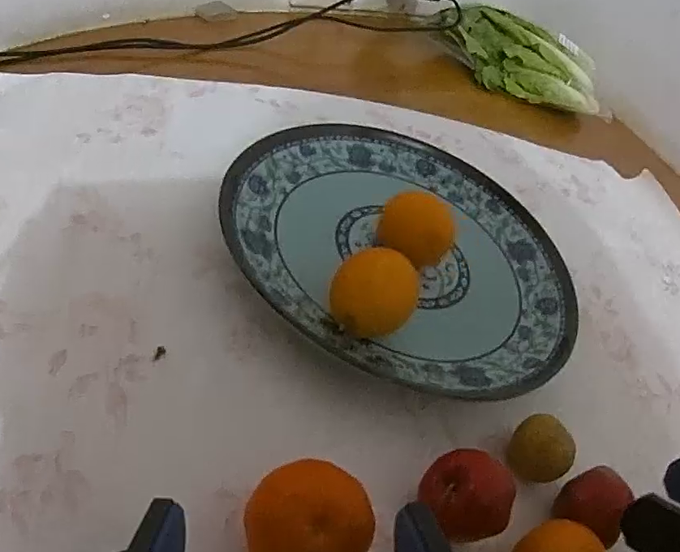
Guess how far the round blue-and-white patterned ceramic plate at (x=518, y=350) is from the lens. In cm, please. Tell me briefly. Roughly 20.9 centimetres from the viewpoint.
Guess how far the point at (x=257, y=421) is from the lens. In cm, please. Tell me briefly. Roughly 15.9 centimetres from the viewpoint.
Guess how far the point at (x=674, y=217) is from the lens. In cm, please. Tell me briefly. Roughly 41.1 centimetres from the viewpoint.
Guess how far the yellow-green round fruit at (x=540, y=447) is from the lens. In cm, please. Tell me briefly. Roughly 16.4 centimetres from the viewpoint.
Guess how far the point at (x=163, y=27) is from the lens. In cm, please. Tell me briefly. Roughly 40.6 centimetres from the viewpoint.
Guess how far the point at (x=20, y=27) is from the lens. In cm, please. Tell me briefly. Roughly 32.9 centimetres from the viewpoint.
